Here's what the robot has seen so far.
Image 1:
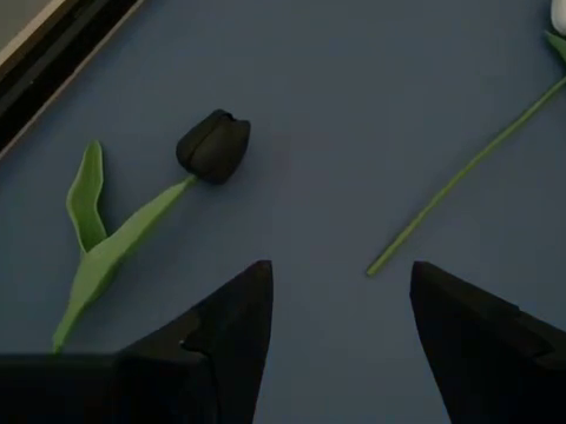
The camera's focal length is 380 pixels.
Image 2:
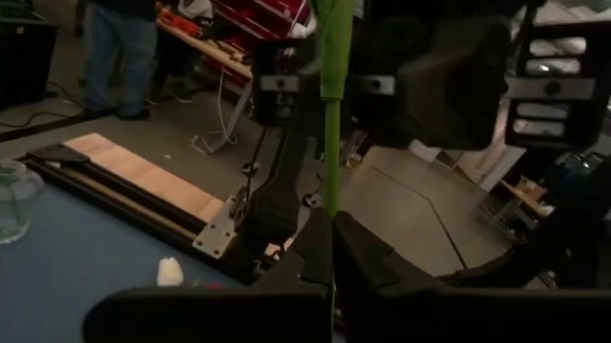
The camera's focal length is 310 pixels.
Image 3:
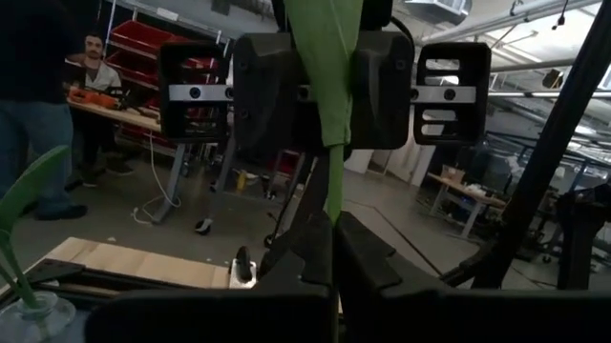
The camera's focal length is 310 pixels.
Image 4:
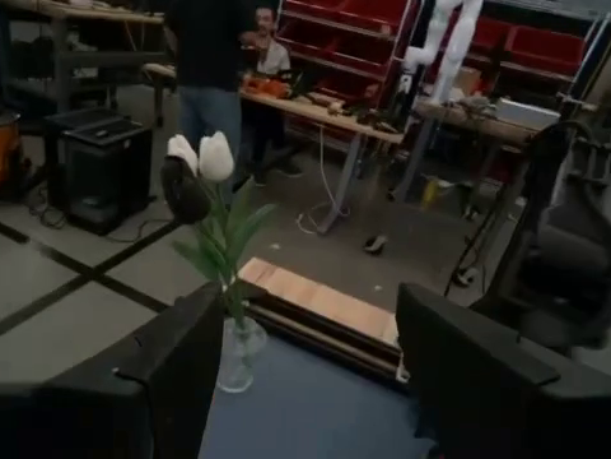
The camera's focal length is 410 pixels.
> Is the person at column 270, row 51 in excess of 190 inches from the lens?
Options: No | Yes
No
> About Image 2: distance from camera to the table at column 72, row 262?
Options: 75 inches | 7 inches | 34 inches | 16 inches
16 inches
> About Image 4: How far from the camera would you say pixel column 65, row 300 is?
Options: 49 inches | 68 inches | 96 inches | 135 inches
68 inches
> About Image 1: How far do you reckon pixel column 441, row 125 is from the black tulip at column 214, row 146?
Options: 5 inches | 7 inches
7 inches
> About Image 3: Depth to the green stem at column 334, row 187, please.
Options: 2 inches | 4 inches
4 inches
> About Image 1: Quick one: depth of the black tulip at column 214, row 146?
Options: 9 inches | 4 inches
9 inches
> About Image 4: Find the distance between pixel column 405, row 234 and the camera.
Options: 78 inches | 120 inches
120 inches
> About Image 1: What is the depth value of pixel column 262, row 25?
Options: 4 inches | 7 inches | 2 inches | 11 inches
11 inches
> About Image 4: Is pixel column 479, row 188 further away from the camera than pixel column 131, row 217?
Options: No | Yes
Yes
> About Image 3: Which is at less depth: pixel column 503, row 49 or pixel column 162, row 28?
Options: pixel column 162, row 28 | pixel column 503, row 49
pixel column 162, row 28
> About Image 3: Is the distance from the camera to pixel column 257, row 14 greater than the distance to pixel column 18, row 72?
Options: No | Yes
Yes
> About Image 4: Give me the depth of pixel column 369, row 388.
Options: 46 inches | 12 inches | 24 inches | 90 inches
24 inches
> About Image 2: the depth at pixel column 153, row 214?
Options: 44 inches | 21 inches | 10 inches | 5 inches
21 inches
